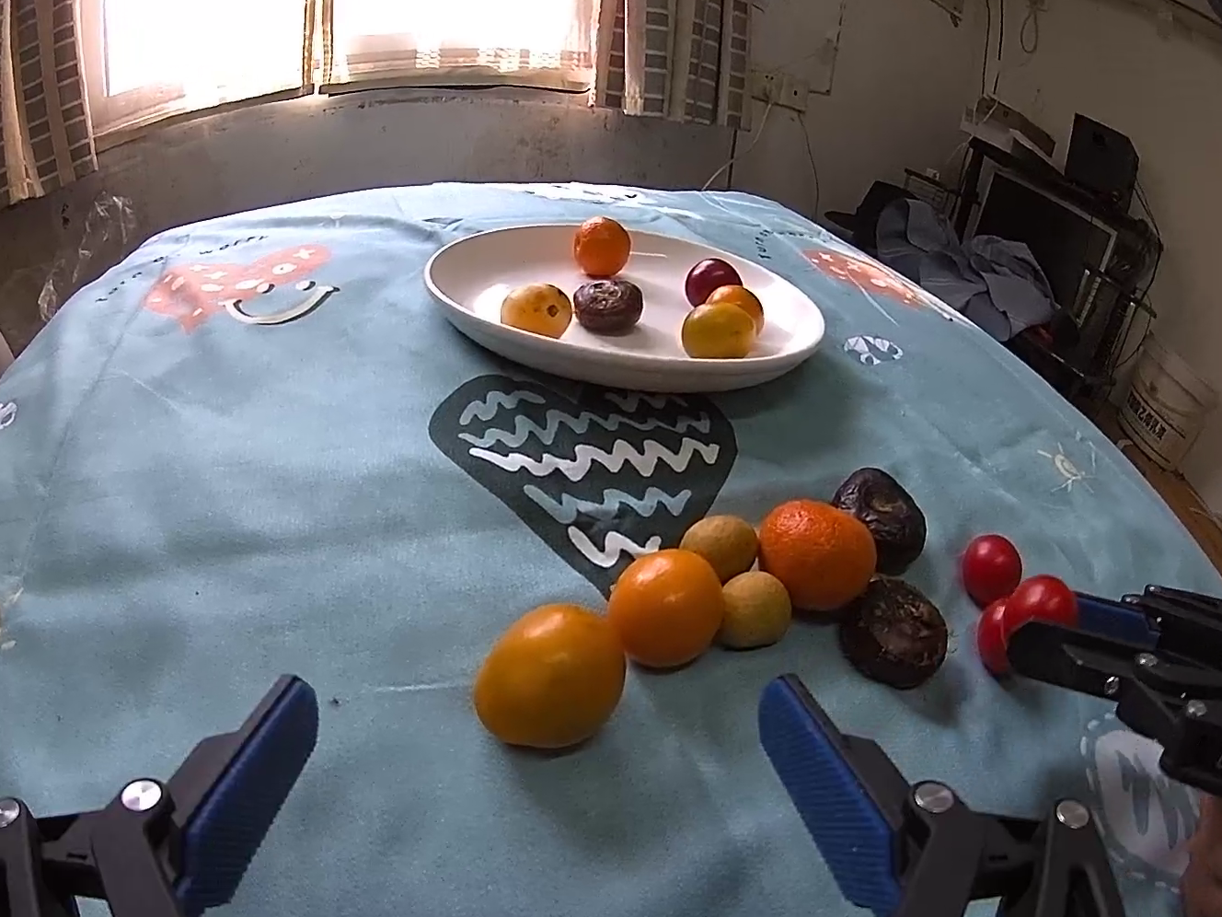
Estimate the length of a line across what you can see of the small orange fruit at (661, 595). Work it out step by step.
Physical size ~ 3.5 cm
Edge pixels: (642, 556), (693, 658)
Size in pixels = sqrt((693 - 642)**2 + (658 - 556)**2) = 114 px
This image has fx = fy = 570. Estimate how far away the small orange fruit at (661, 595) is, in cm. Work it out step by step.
Distance = focal length * physical size / size in pixels = 570 * 3.5 / 114 = 17.5 cm
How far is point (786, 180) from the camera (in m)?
1.127
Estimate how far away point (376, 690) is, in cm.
15.9
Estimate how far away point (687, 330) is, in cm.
28.5
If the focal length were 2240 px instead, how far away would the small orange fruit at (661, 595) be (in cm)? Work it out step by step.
Distance = focal length * physical size / size in pixels = 2240 * 3.5 / 114 = 68.8 cm
